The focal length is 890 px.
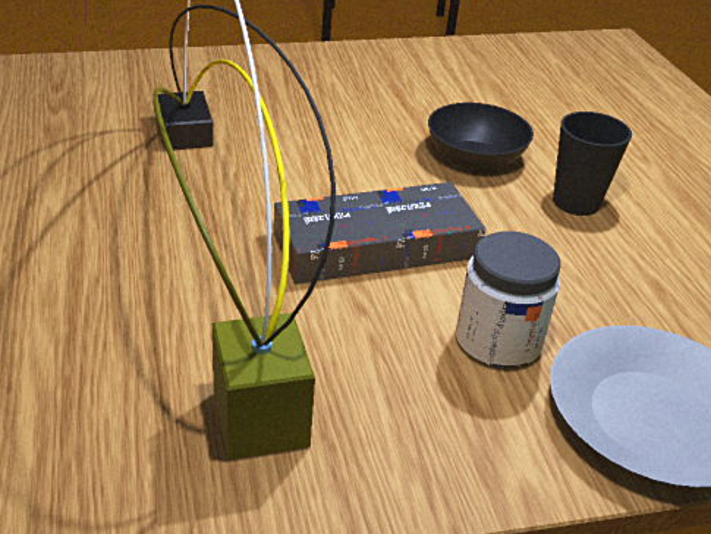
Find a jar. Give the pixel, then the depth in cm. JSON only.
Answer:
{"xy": [507, 298], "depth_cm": 71.9}

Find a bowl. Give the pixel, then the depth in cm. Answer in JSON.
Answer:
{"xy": [480, 135], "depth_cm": 106.0}

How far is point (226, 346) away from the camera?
0.649 metres

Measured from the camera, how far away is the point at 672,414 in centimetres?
73.7

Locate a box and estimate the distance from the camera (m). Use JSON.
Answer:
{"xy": [378, 231], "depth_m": 0.847}

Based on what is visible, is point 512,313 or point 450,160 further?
point 450,160

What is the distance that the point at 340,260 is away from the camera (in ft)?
2.728

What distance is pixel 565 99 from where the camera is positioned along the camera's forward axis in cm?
117.1

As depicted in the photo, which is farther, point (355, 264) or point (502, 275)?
point (355, 264)

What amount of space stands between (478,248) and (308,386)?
0.194 m

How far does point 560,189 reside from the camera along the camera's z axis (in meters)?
0.953

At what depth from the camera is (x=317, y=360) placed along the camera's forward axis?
0.757 metres

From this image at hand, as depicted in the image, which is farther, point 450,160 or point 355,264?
point 450,160

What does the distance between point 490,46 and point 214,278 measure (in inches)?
25.51

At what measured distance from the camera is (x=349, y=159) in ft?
3.330

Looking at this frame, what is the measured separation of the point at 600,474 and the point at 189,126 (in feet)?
1.863

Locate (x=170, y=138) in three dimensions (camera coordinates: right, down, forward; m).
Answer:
(-0.207, -0.144, 0.990)

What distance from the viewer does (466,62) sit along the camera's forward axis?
1.238m

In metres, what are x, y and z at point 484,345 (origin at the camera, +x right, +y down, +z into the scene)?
(0.107, 0.065, 0.753)

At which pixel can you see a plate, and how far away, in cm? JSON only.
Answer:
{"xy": [663, 405], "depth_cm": 74.4}

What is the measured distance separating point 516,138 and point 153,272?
0.454m
